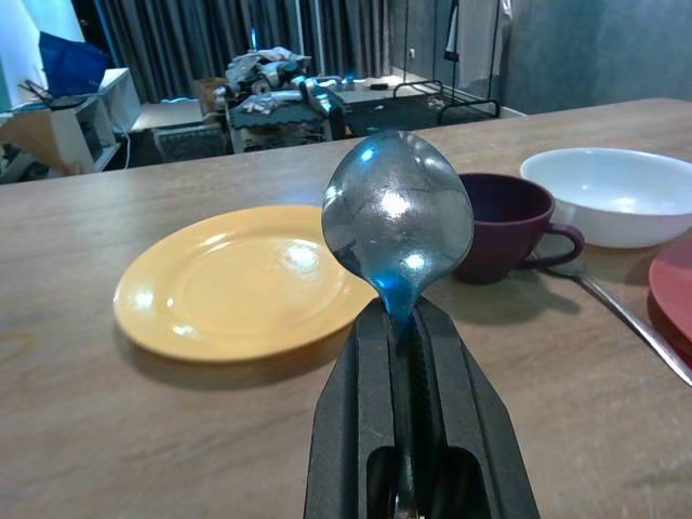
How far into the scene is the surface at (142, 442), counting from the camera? About 22.5 cm
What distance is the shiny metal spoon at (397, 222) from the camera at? About 11.9 cm
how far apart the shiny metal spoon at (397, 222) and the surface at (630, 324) About 23.6 cm
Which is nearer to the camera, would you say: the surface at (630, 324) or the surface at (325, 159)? The surface at (630, 324)
